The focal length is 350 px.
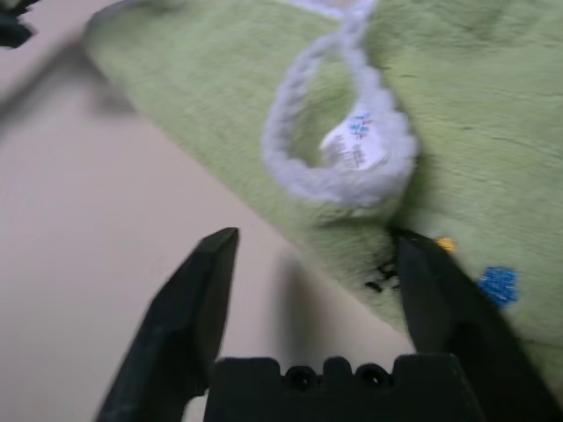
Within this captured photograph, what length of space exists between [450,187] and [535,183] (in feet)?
0.088

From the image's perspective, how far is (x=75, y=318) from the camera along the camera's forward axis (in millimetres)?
175

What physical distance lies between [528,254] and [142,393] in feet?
0.389

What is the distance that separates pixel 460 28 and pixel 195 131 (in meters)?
0.144

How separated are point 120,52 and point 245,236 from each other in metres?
0.219

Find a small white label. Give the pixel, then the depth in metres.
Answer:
(352, 144), 0.130 metres

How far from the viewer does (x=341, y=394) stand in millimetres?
57

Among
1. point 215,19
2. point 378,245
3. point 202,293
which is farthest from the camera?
point 215,19

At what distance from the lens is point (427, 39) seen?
0.150 metres

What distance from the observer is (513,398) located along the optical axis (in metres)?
0.064

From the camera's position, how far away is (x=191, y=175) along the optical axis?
19.4 centimetres

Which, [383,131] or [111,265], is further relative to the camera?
[111,265]

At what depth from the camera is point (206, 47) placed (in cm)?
24.2

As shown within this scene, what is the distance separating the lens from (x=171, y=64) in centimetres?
24.8

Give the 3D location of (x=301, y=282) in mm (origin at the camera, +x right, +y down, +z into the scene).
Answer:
(10, 29, 142)

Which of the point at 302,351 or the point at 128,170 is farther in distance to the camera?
the point at 128,170

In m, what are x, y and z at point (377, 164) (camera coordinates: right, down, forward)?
(0.035, -0.017, 0.122)

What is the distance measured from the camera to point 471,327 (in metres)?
0.076
